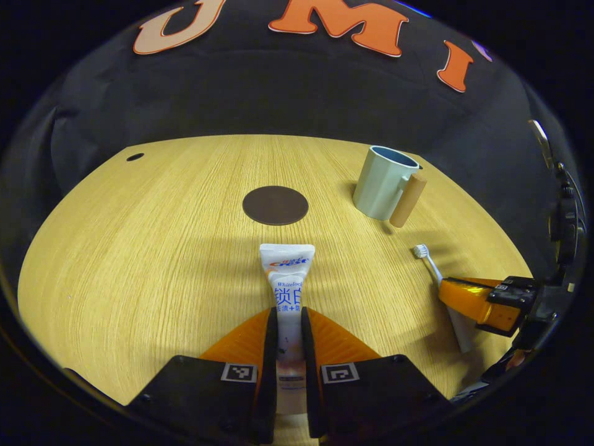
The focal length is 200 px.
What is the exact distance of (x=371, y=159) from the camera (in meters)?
0.24

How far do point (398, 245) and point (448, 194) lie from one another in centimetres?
33.2

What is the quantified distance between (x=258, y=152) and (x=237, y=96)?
0.20 m

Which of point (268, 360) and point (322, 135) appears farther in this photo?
point (322, 135)

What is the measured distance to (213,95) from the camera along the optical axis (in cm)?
37.3

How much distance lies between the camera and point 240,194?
0.28 metres

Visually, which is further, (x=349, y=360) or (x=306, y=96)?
(x=306, y=96)

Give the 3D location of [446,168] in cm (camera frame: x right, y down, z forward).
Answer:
(61.2, -25.7, 60.9)

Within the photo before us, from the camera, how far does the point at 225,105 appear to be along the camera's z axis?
16.16 inches

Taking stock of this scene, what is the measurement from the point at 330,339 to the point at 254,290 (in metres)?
0.10

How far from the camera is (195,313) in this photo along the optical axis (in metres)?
0.14

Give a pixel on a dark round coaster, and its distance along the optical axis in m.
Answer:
(275, 205), 0.270 m

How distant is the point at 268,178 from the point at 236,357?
0.992 feet

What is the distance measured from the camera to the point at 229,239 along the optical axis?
214 millimetres

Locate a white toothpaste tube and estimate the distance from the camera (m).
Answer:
(287, 272), 0.151 m

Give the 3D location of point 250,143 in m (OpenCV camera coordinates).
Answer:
(-0.113, -0.226, 0.448)

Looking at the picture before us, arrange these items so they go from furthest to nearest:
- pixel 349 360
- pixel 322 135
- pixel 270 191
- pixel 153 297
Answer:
pixel 322 135 > pixel 270 191 > pixel 153 297 > pixel 349 360

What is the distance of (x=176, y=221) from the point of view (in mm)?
223

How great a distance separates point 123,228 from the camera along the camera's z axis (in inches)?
7.72
